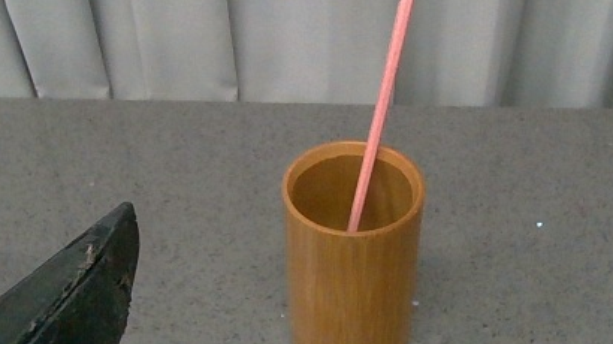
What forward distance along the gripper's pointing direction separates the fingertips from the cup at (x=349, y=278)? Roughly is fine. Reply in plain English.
Looks like 0.15 m.

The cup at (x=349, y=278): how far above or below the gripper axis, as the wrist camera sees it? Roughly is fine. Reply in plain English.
Approximately 0.18 m down.

